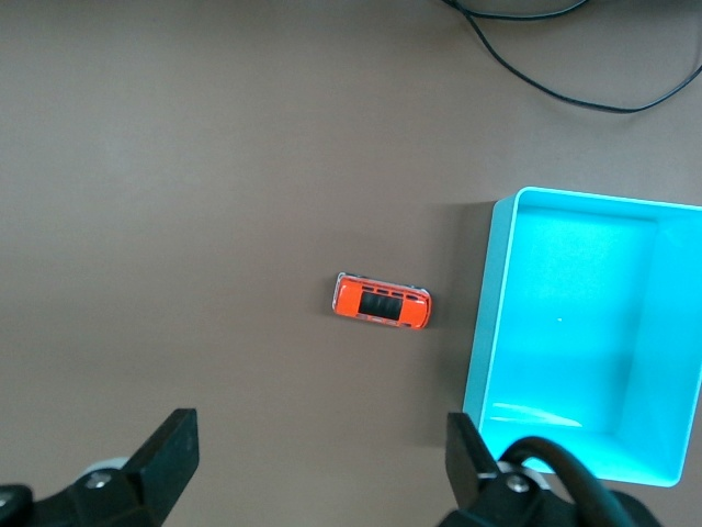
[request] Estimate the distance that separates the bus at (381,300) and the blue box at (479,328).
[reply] 138 mm
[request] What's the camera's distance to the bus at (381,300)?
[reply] 511 mm
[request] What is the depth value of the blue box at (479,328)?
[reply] 543 mm
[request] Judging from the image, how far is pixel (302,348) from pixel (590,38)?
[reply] 544 mm
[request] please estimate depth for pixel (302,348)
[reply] 574 mm
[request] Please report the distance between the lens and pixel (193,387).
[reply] 580 mm
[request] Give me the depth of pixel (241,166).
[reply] 548 mm
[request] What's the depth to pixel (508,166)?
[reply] 548 mm
